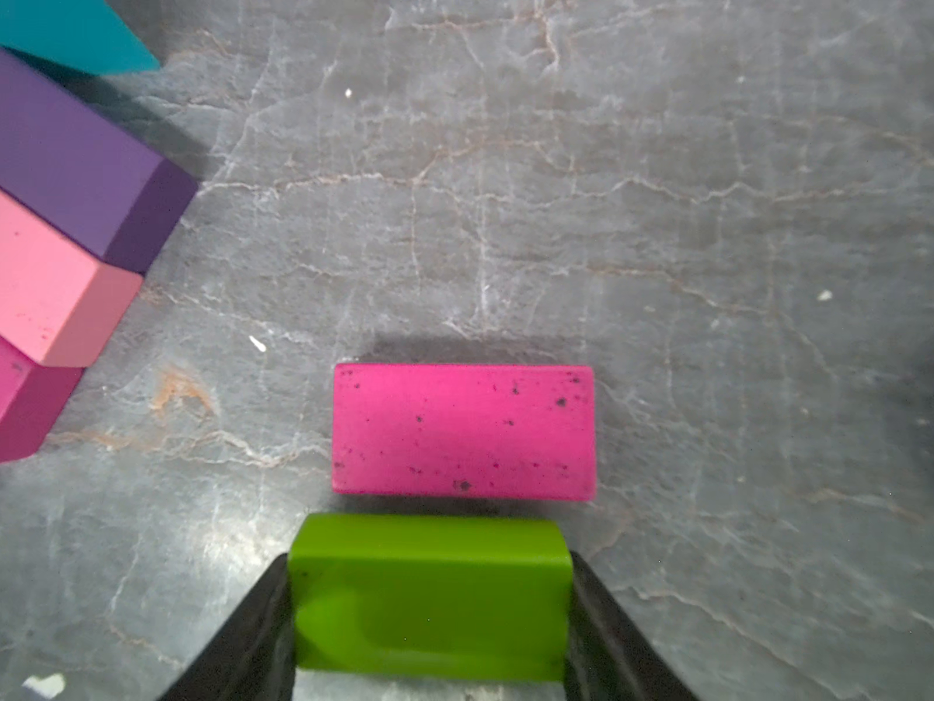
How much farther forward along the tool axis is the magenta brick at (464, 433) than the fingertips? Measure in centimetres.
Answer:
1.0cm.
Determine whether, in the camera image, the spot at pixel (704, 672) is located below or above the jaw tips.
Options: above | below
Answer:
below
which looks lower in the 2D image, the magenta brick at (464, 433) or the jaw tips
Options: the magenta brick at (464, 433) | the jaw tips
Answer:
the jaw tips
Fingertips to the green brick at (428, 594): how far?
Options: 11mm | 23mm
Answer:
11mm
